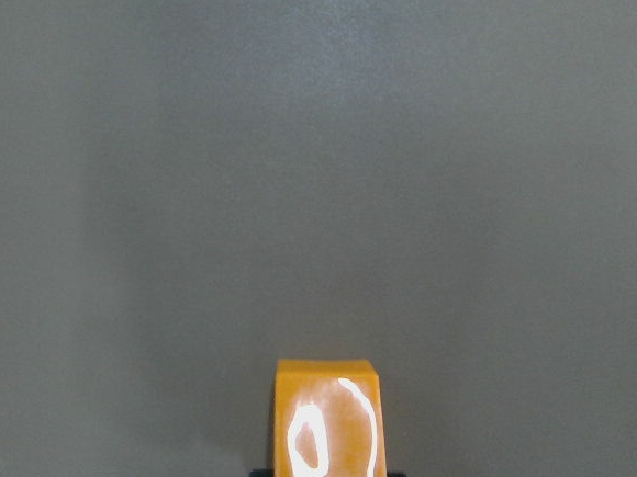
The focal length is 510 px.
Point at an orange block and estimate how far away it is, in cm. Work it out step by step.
Position in the image: (327, 424)
Endpoints: (275, 424), (382, 424)
Apparent size = 382 - 275 = 107 px
Real size ~ 3.2 cm
Distance from the camera = focal length * real size / apparent size = 510 * 3.2 / 107 = 15.3 cm
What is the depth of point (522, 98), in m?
0.18
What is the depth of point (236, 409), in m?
0.18
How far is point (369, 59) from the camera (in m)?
0.18
